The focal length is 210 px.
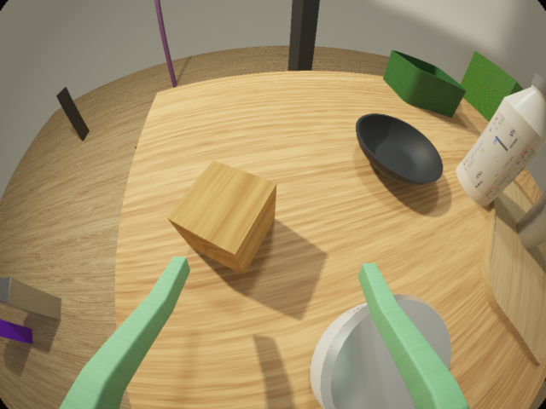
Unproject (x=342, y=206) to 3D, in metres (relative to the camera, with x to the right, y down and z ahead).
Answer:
(0.056, 0.002, 0.162)

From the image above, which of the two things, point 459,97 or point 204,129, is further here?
point 459,97

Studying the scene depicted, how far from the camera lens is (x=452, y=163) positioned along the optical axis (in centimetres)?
20.4

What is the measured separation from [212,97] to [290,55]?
53.15 inches

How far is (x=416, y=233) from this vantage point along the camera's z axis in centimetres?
14.8

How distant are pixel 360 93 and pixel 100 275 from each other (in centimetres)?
153.5

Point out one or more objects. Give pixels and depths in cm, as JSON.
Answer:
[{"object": "block", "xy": [226, 215], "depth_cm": 10.8}, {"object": "bottle", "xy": [488, 152], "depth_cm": 13.4}, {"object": "bin", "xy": [423, 84], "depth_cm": 24.3}, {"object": "can", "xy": [366, 360], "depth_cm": 7.2}, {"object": "bowl", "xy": [398, 150], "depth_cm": 20.0}]

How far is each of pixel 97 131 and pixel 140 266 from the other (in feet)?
9.19

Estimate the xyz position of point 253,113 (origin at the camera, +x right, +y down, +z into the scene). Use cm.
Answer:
(-2.3, -10.8, 23.2)

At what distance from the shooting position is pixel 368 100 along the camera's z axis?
271 mm

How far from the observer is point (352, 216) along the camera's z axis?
156 millimetres

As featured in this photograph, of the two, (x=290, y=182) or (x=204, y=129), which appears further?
(x=204, y=129)

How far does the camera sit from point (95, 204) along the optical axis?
4.032ft

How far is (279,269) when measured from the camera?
0.13 metres

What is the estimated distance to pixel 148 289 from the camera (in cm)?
12.0

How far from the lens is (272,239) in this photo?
14.5 cm

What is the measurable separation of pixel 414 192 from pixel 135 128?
7.808ft

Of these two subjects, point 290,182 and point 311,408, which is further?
point 290,182
